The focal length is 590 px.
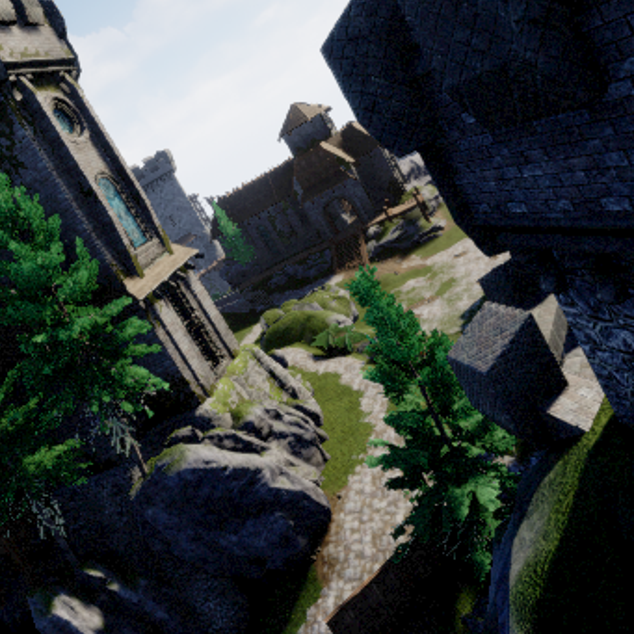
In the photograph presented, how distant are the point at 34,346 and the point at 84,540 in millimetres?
12206

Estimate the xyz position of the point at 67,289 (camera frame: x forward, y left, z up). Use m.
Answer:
(18.49, 8.27, 0.92)

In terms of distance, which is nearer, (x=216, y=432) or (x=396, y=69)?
(x=396, y=69)

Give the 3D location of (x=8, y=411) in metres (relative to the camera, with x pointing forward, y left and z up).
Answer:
(21.64, 12.07, -3.72)

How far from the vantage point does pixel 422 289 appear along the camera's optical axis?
4892 centimetres

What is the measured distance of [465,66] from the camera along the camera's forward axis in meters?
5.75

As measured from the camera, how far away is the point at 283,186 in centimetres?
6509

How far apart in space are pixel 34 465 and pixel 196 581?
27.5ft

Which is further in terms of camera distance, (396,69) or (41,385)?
(41,385)

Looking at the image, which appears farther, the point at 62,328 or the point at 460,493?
the point at 62,328

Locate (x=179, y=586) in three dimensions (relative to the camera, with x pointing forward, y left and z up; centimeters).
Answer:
(2487, 591, -1123)

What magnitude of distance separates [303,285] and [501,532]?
155ft

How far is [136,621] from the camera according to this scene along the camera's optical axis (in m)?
24.1

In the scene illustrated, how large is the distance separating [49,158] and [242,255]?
43.0m

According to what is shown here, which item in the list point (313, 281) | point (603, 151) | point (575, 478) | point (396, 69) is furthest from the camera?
point (313, 281)

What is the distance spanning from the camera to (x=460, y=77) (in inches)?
233

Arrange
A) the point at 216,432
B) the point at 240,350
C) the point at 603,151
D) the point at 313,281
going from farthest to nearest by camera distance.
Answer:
the point at 313,281 > the point at 240,350 > the point at 216,432 > the point at 603,151

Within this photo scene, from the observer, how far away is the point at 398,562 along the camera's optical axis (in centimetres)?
2087

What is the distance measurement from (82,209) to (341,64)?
19.6 metres

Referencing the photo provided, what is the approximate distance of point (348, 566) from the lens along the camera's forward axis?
23.3m

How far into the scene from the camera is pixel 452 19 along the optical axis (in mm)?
5502

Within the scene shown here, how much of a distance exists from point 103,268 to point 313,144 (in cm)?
4232

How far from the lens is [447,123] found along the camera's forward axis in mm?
7677
